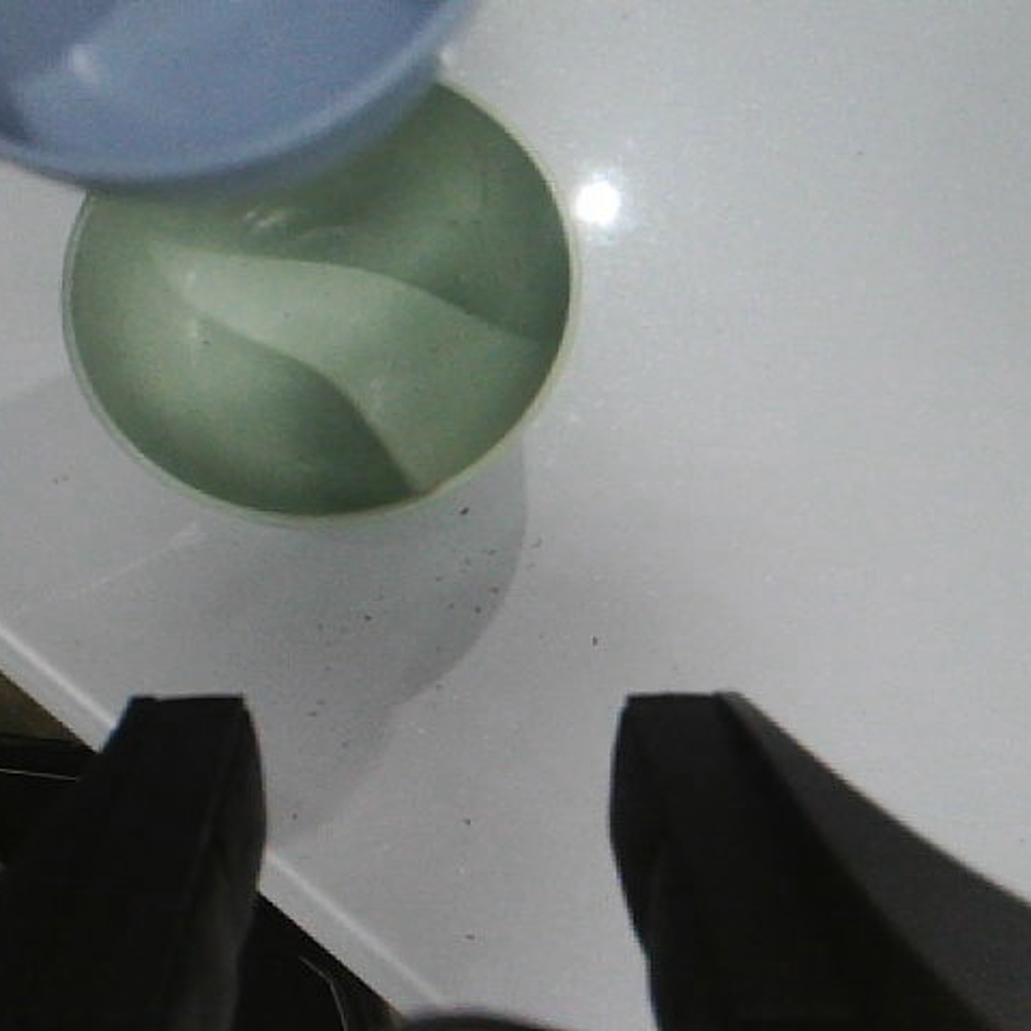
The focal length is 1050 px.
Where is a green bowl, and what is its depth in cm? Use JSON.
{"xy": [321, 349], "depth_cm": 32.1}
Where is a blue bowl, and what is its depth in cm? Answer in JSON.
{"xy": [196, 95], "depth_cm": 24.6}
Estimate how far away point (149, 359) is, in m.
0.293
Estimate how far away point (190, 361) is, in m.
0.306
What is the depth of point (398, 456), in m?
0.307
